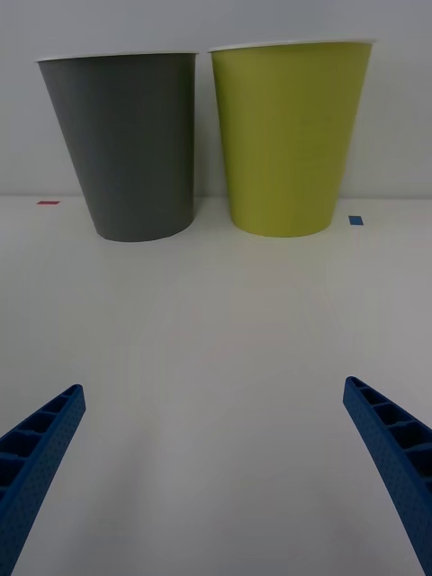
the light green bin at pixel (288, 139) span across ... 0.169m
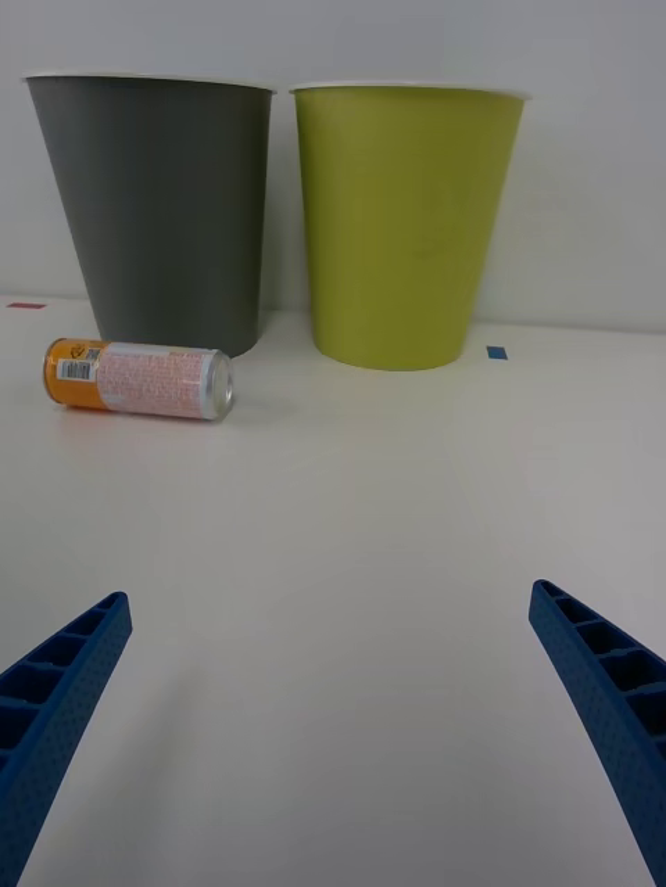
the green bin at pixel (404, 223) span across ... 0.169m
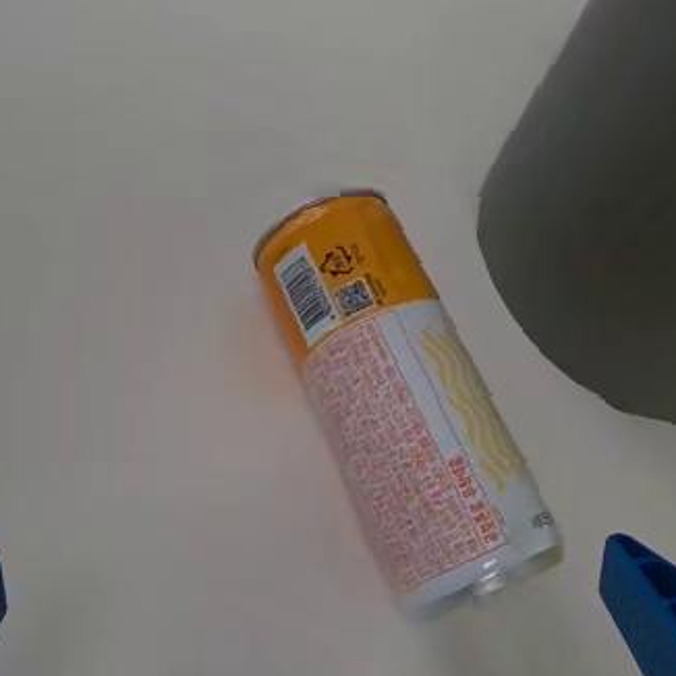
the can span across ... 0.051m
